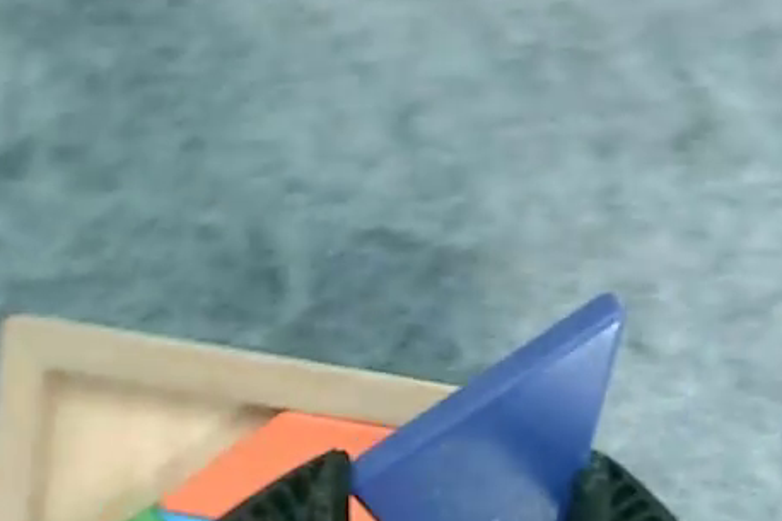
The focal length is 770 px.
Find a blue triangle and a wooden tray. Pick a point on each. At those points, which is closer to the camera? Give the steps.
Blue triangle: pixel (466, 485), depth ~ 11.7 cm
Wooden tray: pixel (110, 415), depth ~ 16.6 cm
Comparison: 11.7 < 16.6
Answer: blue triangle
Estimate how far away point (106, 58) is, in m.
0.166
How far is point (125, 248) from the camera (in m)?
0.168
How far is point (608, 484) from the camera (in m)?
0.116
